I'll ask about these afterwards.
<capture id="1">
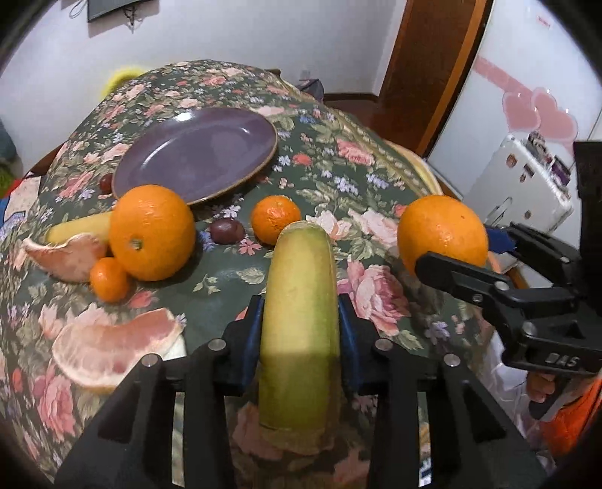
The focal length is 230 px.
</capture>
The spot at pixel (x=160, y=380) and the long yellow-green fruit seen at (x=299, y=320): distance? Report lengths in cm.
Approximately 6.0 cm
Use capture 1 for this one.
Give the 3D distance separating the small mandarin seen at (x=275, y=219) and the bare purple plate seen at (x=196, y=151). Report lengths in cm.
Approximately 15.9 cm
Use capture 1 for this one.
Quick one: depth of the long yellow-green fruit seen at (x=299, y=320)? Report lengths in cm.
Approximately 9.1 cm
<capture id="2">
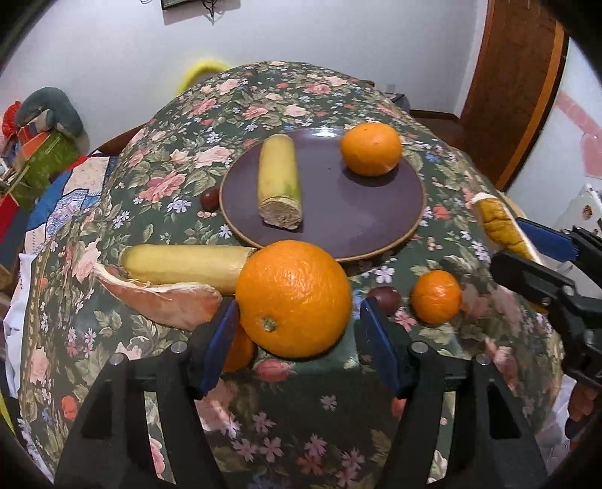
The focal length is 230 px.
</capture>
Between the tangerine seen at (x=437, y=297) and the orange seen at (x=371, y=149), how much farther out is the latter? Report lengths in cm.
Approximately 6.8 cm
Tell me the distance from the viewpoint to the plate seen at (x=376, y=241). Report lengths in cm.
Approximately 17.0 cm
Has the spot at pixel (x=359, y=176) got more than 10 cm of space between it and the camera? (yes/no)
Yes
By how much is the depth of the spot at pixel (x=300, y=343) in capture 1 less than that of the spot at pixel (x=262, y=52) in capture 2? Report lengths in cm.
89.6 cm
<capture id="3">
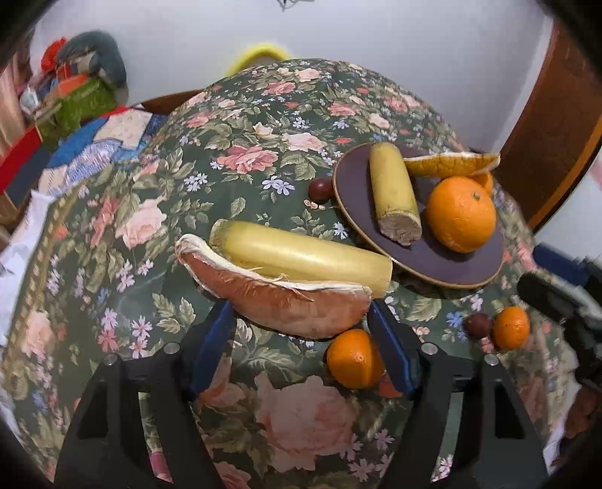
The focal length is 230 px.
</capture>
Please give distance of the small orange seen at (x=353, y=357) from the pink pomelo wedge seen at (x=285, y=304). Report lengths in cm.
Approximately 4.3 cm
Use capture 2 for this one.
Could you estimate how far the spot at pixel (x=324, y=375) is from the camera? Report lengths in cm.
Approximately 12.2 cm
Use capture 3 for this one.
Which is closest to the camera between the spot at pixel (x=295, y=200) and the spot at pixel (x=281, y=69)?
The spot at pixel (x=295, y=200)
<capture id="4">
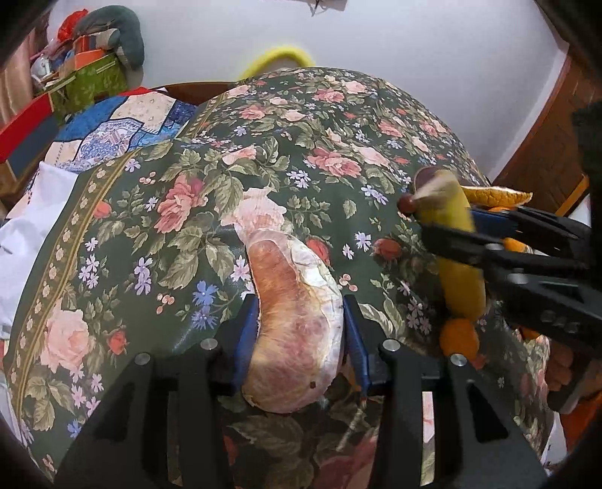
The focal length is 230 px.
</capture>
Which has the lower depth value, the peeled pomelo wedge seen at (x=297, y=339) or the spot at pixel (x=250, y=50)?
The peeled pomelo wedge seen at (x=297, y=339)
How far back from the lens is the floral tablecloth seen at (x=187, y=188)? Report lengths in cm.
Approximately 16.3 cm
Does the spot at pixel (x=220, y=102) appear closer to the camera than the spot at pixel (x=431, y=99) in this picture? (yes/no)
Yes
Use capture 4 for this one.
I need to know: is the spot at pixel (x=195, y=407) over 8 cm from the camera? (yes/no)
No
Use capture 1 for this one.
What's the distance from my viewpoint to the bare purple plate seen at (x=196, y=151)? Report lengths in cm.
Approximately 23.5 cm
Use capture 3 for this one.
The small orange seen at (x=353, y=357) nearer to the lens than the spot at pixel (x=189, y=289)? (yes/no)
Yes
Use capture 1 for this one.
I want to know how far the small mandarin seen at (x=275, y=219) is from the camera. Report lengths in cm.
Approximately 15.8 cm
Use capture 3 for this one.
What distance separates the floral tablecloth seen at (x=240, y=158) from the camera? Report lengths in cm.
Approximately 22.5 cm
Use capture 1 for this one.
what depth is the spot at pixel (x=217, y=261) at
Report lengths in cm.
Approximately 15.8 cm
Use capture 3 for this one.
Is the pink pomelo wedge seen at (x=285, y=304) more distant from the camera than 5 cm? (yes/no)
Yes
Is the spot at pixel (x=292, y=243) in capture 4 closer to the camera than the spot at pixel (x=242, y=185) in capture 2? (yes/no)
Yes
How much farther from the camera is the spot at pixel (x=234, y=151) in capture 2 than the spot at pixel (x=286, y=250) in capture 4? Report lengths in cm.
16.3 cm
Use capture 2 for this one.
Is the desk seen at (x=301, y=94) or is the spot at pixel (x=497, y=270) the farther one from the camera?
The desk seen at (x=301, y=94)
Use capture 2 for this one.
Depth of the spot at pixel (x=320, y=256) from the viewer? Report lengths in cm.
Approximately 11.6 cm
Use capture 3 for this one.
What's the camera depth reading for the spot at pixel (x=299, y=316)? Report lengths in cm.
Approximately 11.3 cm
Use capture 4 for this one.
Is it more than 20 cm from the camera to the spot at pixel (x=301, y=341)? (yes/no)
No
